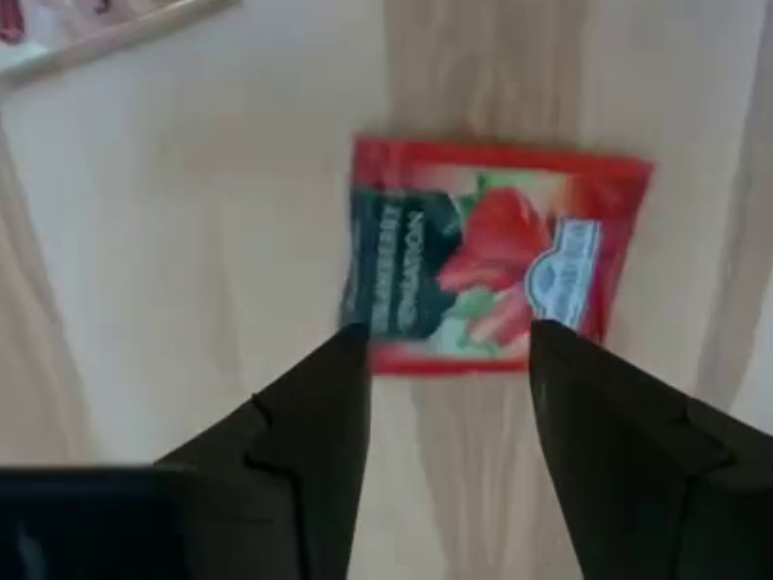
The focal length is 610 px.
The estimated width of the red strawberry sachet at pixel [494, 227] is seven centimetres.
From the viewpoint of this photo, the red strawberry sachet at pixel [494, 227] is sixteen centimetres away.
